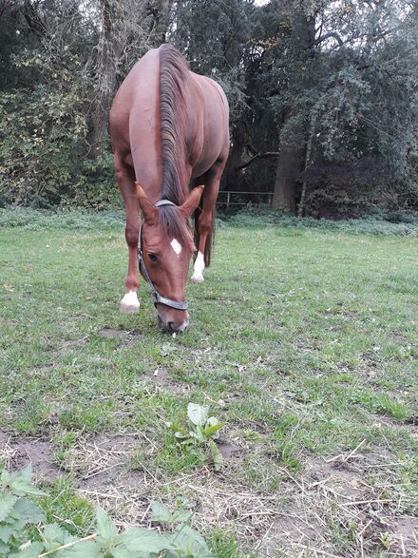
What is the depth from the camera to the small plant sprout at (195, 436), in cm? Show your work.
Opposite edges: (170, 423), (218, 471)
Real size across the view ≈ 30.9 cm
Size in the image = √((218 - 170)² + (471 - 423)²) = 68 px
Focal length ≈ 410 px
Depth = focal length × real size / size in the image = 410 × 30.9 / 68 = 186.3 cm
